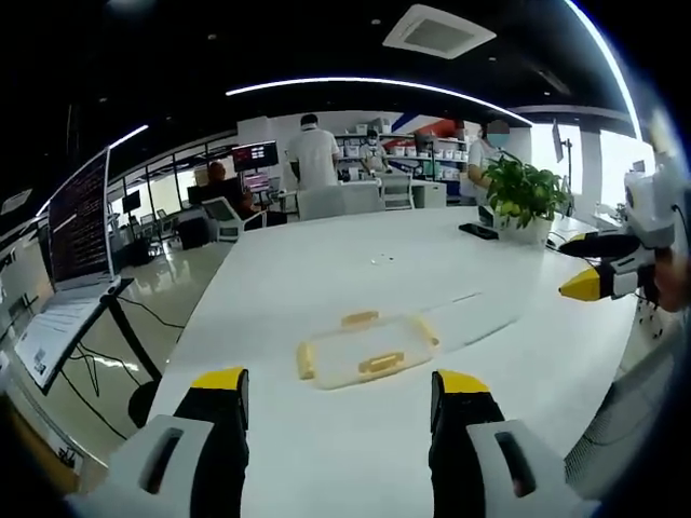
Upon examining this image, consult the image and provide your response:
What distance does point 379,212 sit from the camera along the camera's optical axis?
45.68 inches

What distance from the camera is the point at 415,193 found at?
10.763 ft

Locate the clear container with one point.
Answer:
(367, 350)

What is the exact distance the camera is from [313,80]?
292.7cm

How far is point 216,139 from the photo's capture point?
14.840 ft

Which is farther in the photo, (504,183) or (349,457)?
(504,183)

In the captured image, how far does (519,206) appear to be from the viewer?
22.69 inches

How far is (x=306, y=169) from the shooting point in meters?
2.32

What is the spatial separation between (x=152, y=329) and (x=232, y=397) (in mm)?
2433

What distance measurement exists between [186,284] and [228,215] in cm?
109.4

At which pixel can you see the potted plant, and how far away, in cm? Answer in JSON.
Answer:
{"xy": [520, 196], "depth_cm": 57.5}

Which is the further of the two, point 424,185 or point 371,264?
point 424,185

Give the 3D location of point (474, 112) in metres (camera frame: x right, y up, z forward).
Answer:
(3.603, 4.179, 4.299)

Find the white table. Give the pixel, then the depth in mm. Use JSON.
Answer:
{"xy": [324, 270], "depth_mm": 572}

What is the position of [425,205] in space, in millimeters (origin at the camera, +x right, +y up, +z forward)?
(1281, 936, 3194)

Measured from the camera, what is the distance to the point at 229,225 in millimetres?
2205

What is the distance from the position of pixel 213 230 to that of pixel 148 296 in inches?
70.86

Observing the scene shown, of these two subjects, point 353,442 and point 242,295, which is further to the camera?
point 242,295

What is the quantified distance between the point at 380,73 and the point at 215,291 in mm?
4336

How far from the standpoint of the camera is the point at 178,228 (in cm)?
347.4
